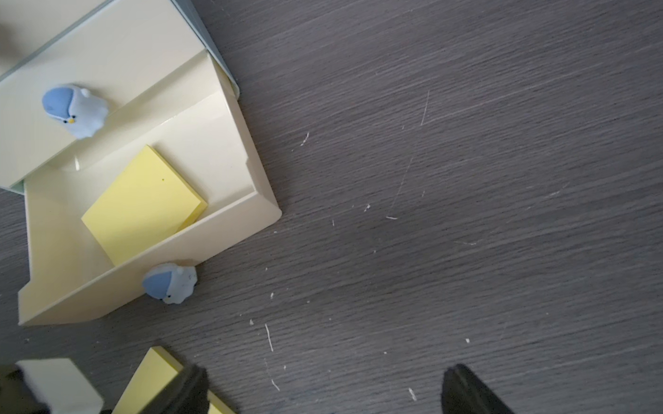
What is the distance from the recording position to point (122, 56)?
7.59 inches

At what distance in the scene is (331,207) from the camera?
0.744 feet

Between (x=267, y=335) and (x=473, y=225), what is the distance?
14.9 cm

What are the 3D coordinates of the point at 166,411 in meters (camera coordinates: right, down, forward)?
(-0.039, 0.045, 0.075)

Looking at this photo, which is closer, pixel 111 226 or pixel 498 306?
pixel 498 306

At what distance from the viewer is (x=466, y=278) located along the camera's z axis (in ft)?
0.63

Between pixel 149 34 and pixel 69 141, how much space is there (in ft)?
0.31

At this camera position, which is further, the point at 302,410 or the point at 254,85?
the point at 254,85

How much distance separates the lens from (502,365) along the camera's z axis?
177 mm

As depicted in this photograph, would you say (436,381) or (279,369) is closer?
(436,381)

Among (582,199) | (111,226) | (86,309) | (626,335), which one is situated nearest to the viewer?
(626,335)

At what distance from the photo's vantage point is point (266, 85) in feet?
0.89

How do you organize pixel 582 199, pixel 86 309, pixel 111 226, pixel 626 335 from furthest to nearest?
1. pixel 111 226
2. pixel 86 309
3. pixel 582 199
4. pixel 626 335

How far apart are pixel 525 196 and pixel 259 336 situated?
19.1 cm

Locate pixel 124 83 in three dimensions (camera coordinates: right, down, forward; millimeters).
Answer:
(-136, -76, 207)

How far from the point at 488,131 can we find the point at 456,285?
10.0 cm

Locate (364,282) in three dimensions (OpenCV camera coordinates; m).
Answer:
(0.021, 0.046, 0.206)

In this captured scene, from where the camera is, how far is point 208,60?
235 mm

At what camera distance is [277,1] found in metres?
0.30

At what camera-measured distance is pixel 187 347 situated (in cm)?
22.4

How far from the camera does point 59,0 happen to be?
15.4cm

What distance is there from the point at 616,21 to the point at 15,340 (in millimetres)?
508

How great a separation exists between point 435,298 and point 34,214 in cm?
28.7
